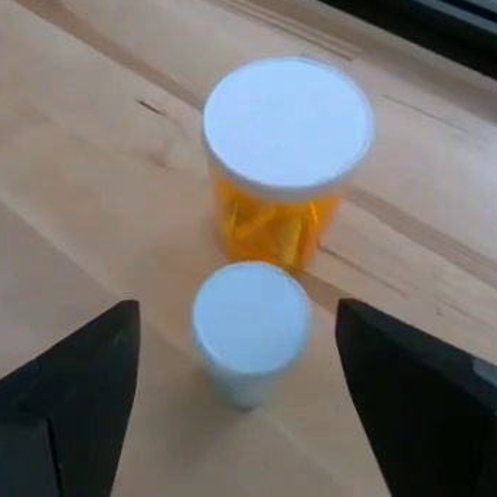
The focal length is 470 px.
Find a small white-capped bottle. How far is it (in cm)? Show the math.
Position in the image: (251, 332)
Opposite edges: (198, 291), (294, 364)
Apparent span = sqrt((294 - 198)^2 + (364 - 291)^2) = 121 px
Actual span ≈ 2.9 cm
Depth = focal length * actual span / apparent span = 470 * 2.9 / 121 = 11.3 cm
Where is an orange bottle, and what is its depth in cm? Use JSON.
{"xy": [285, 160], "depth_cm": 11.7}
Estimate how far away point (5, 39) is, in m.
0.237
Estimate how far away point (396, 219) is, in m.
0.178
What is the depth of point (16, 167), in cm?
19.9
